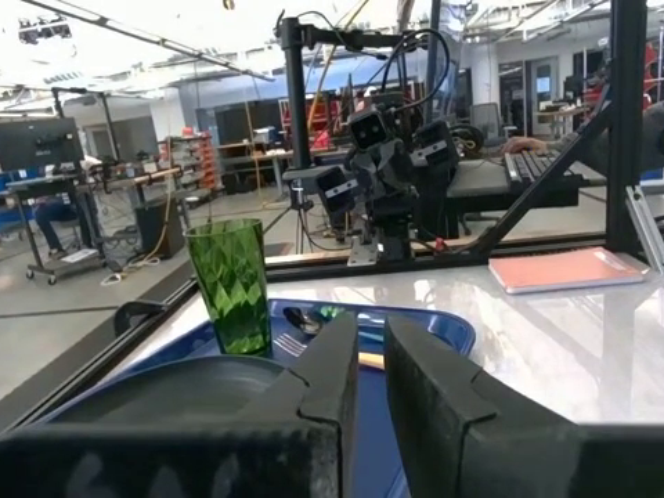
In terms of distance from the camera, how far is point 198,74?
5242 millimetres

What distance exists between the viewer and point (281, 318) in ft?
2.031

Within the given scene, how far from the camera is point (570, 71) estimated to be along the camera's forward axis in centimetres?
472.9

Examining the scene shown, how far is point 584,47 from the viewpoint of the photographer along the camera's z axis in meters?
4.661

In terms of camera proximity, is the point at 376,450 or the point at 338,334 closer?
the point at 338,334

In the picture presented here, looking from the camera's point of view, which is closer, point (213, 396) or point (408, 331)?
point (408, 331)

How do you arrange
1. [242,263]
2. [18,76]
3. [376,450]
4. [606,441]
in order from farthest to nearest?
[18,76] → [242,263] → [376,450] → [606,441]

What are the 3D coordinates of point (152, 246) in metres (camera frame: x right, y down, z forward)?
(-1.802, -0.020, 4.485)

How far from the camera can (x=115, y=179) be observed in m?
4.810

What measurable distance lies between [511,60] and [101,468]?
5.485 meters

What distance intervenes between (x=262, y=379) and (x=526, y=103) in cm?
519.2

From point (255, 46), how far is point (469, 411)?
570.5 cm

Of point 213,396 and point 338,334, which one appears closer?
point 338,334

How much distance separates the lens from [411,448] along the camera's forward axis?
3.12 inches

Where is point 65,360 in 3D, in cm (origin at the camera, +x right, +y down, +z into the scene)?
(-148.0, 61.9, 245.4)

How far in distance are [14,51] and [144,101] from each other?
4.483ft

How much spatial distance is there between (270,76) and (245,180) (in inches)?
49.41

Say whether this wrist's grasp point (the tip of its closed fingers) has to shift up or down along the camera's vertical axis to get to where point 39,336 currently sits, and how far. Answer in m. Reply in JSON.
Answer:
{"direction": "down", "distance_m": 0.542}

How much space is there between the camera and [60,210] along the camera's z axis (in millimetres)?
4609

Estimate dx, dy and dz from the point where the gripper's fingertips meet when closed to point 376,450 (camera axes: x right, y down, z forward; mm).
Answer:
(26, 137, 238)

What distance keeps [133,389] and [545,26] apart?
543.5 cm

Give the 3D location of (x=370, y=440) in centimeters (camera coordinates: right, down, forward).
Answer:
(3.0, 15.4, 35.7)

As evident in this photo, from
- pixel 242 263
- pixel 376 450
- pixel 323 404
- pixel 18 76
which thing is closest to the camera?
pixel 323 404

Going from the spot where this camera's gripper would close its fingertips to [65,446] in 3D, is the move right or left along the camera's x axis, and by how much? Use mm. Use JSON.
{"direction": "left", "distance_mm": 30}

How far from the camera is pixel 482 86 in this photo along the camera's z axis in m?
4.855

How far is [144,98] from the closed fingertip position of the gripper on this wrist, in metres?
5.903

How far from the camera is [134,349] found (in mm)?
654
